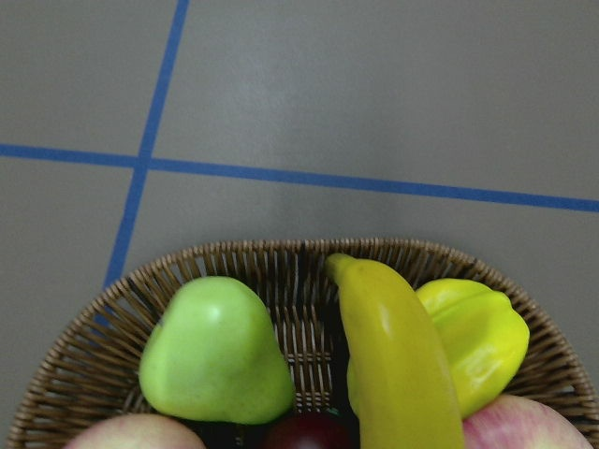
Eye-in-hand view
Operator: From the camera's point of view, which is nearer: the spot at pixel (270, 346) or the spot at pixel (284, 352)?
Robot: The spot at pixel (270, 346).
